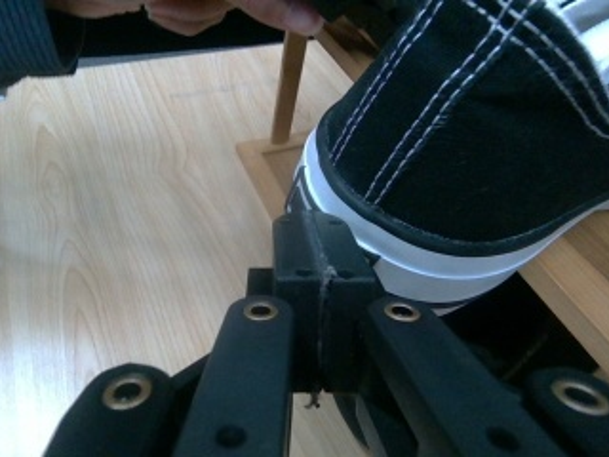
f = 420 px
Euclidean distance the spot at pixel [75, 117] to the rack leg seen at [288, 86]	23.3cm
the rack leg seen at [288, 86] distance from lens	38.0cm
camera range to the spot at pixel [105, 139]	40.8cm
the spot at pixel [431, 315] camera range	7.5cm
